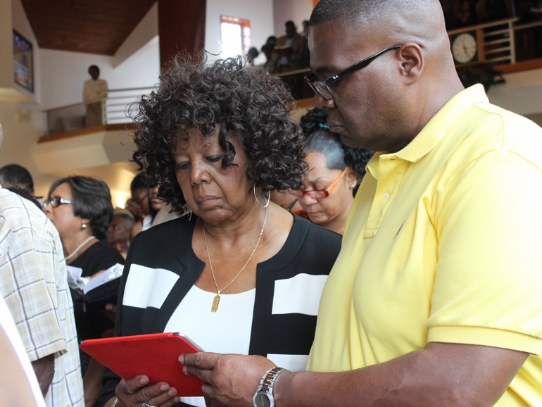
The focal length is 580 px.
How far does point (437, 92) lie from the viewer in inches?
46.5

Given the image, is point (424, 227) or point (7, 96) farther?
point (7, 96)

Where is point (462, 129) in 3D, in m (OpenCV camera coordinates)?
(0.36, -0.14, 1.10)

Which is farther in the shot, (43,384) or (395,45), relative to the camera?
(43,384)

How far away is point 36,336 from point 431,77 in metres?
1.43

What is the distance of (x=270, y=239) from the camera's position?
201cm

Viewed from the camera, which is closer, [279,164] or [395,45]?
[395,45]

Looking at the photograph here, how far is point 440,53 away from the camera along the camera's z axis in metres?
1.17

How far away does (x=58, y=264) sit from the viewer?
2.04 metres

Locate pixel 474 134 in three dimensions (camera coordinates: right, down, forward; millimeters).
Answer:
(362, -124, 1031)

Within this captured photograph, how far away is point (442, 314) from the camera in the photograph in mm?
927

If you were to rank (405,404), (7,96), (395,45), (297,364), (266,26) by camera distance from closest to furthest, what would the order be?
1. (405,404)
2. (395,45)
3. (297,364)
4. (7,96)
5. (266,26)

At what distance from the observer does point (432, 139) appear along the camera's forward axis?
115 cm

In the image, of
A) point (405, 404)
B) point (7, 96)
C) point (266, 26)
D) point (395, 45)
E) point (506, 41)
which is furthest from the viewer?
point (266, 26)

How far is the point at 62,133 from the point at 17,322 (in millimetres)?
12376

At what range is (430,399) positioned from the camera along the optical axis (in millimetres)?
939

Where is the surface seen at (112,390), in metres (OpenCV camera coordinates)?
(-0.55, 0.65, 2.00)

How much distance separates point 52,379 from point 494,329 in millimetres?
1565

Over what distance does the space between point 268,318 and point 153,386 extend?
0.41 metres

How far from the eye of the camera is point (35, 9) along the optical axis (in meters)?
13.4

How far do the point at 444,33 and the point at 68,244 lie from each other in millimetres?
2958

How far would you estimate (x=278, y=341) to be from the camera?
178 centimetres

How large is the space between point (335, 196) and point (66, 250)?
1.78 meters
